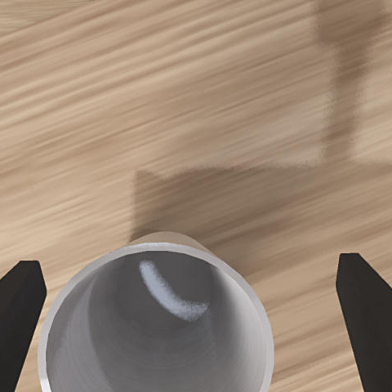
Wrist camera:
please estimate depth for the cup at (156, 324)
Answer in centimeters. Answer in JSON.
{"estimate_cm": 28.4}
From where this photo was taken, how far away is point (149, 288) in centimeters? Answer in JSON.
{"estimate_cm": 28.2}
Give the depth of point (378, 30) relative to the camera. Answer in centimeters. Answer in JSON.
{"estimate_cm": 27.7}
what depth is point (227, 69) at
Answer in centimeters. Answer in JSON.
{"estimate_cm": 27.6}
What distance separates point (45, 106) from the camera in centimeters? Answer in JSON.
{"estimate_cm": 27.4}
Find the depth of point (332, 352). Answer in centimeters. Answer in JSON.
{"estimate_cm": 29.4}
